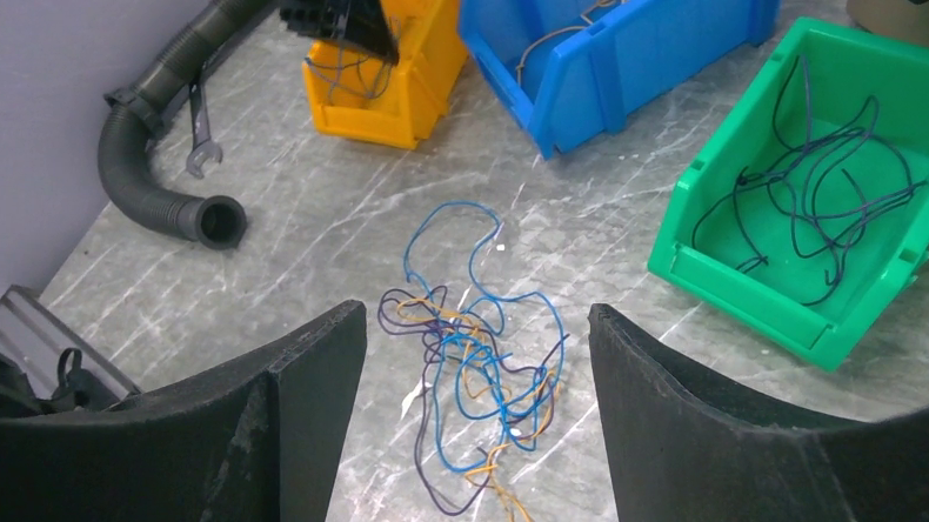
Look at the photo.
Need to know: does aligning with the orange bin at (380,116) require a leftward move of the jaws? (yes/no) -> Yes.
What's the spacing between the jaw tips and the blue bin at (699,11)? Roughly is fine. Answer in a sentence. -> The blue bin at (699,11) sits 32 centimeters from the gripper's fingertips.
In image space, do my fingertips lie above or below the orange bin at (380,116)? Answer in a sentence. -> The fingertips appear below the orange bin at (380,116) in the image.
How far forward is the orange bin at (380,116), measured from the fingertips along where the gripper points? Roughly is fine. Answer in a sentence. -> Along the gripper's pointing direction, the orange bin at (380,116) lies ahead of the fingertips by 30 centimeters.
